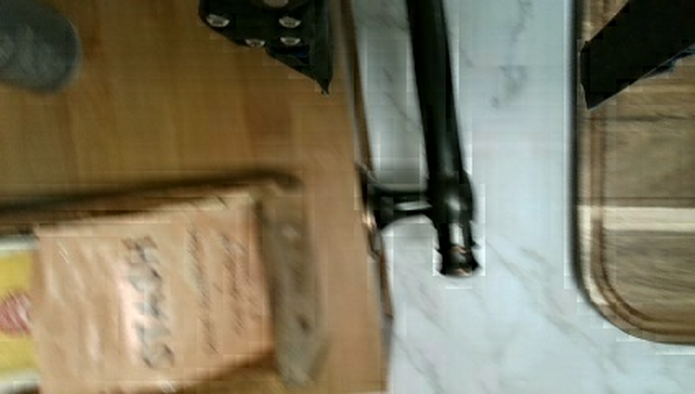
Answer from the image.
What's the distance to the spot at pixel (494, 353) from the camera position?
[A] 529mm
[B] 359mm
B
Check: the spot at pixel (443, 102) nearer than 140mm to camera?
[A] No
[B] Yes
A
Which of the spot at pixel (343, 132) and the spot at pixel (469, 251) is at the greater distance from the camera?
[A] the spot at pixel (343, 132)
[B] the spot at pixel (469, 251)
B
